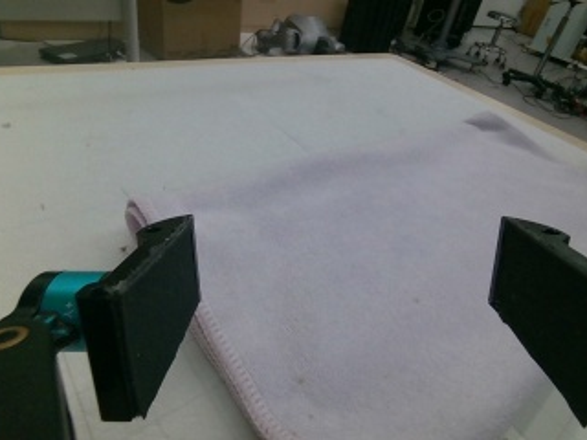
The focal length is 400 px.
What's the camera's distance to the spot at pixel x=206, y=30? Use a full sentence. The spot at pixel x=206, y=30 appears at a camera distance of 2.314 metres.
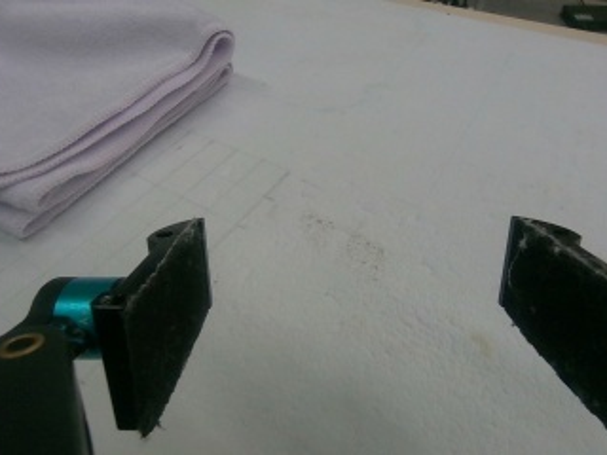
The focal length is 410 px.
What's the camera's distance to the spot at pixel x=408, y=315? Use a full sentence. The spot at pixel x=408, y=315 appears at a camera distance of 0.173 metres.
